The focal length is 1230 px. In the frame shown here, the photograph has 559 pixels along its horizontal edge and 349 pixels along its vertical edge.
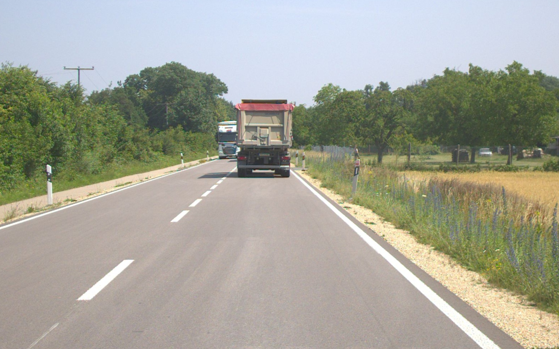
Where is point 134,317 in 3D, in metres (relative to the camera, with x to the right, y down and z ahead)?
(-1.28, 1.25, 10.82)

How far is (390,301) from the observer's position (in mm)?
12115

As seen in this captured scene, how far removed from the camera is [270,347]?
9257 mm

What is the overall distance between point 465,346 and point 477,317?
5.67 feet

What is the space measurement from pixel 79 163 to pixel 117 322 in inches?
1993

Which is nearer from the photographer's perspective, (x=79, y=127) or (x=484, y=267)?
(x=484, y=267)

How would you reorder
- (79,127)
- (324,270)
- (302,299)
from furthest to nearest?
(79,127) → (324,270) → (302,299)

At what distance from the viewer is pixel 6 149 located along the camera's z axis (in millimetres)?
42503

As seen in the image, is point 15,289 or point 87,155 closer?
point 15,289

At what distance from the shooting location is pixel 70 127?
5547 cm

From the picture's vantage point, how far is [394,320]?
10724 mm

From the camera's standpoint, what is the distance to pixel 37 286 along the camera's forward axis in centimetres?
1338

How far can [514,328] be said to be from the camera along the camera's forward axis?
35.1ft

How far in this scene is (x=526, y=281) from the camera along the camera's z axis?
13677 millimetres

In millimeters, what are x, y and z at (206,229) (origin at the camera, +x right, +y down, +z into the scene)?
(-1295, 971, 21792)

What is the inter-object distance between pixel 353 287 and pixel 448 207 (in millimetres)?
10074

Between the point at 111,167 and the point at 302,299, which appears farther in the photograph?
the point at 111,167

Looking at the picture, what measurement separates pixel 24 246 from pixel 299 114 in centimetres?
3673

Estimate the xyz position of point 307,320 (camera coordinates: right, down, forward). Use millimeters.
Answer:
(245, 1266, 10744)

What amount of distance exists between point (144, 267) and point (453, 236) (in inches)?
237

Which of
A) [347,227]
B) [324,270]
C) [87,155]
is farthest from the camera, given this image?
[87,155]

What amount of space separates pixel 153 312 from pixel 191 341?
1.72 m

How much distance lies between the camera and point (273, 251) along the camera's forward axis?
17563 millimetres
